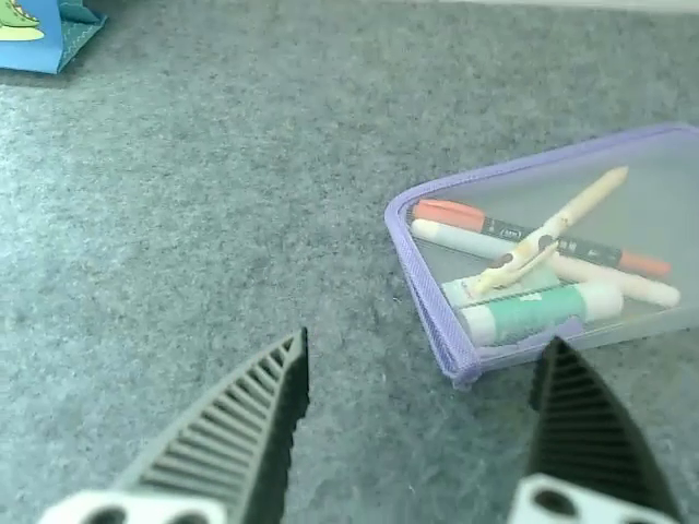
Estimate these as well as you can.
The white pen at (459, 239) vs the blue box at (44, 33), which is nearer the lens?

the white pen

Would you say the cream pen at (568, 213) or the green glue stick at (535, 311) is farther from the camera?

the cream pen

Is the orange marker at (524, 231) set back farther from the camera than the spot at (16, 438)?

yes

